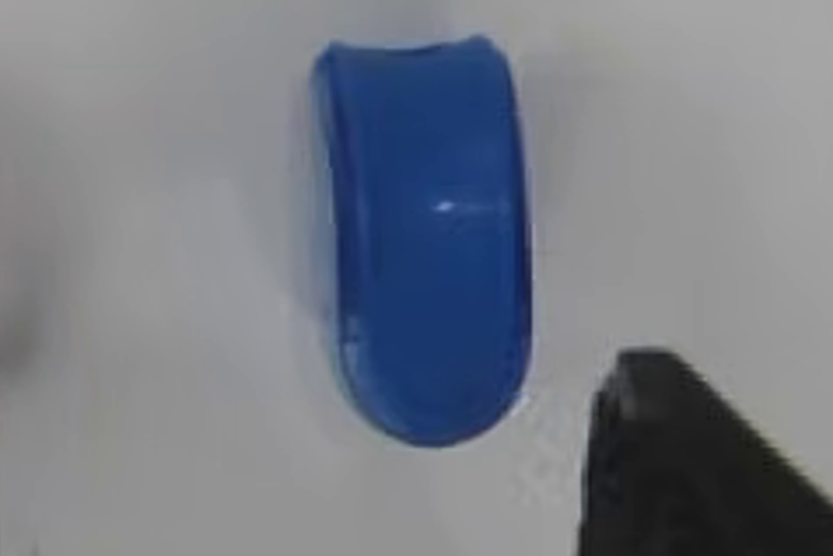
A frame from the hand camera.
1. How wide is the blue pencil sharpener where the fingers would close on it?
2.0 centimeters
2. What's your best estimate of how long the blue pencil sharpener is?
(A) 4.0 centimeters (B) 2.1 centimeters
A
